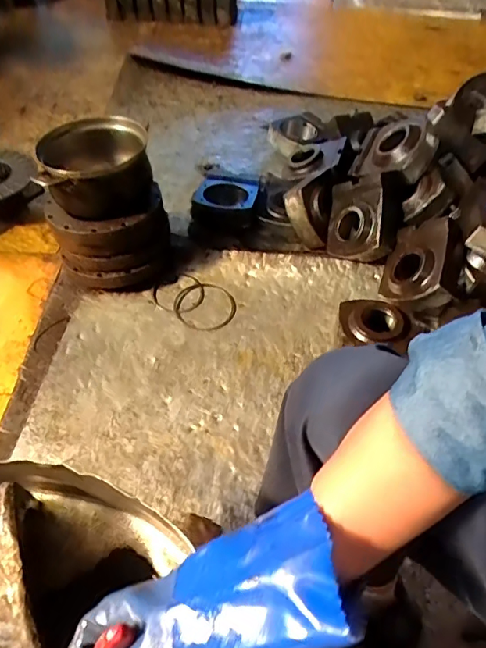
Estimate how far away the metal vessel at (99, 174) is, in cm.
103.9
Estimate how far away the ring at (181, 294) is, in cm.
108.9
